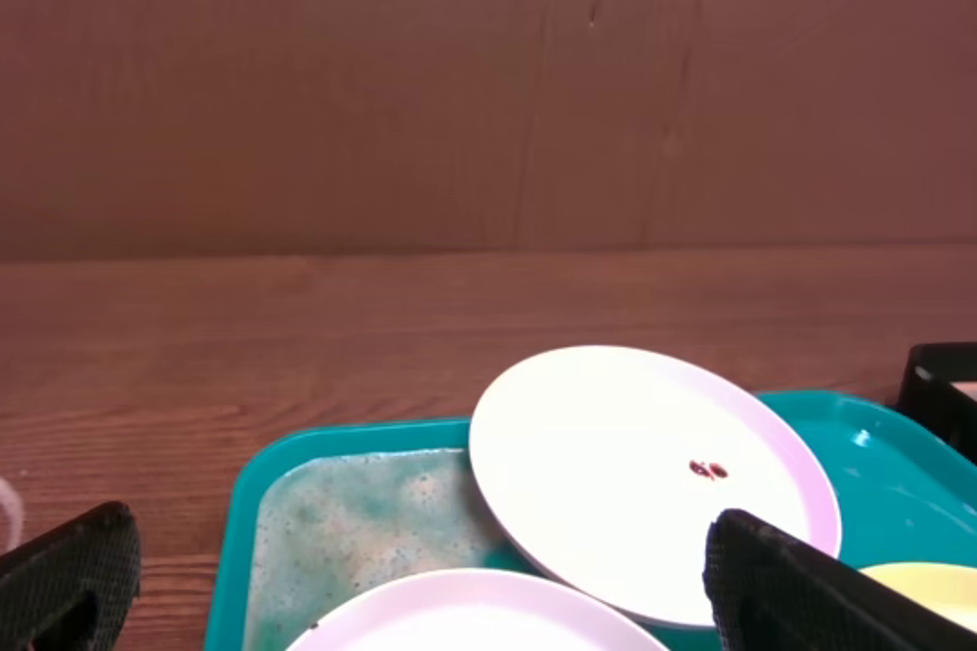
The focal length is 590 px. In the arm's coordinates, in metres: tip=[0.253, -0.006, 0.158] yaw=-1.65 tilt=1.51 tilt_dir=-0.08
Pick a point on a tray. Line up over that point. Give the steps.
Tray: at (918, 496)
Going straight down, the gripper lands: below the picture
Error right in the picture ≈ 0.283 m
Error up in the picture ≈ 0.174 m
Picture right, in the arm's axes = (cos(yaw), sin(yaw)) = (cos(-1.65), sin(-1.65)) = (-0.079, -0.997)
Picture up, in the arm's axes = (-sin(yaw), cos(yaw)) = (0.997, -0.079)
Move = error right * picture right + error up * picture up = 0.283 * (-0.079, -0.997) + 0.174 * (0.997, -0.079) = (0.151, -0.296) m
New position = tip + move = (0.253, -0.006) + (0.151, -0.296) = (0.404, -0.302) m
Distance to move = sqrt(0.151^2 + (-0.296)^2) = 0.332 m
Lined up before the move (within 0.02 m)? 0.332 >= 0.02, so no
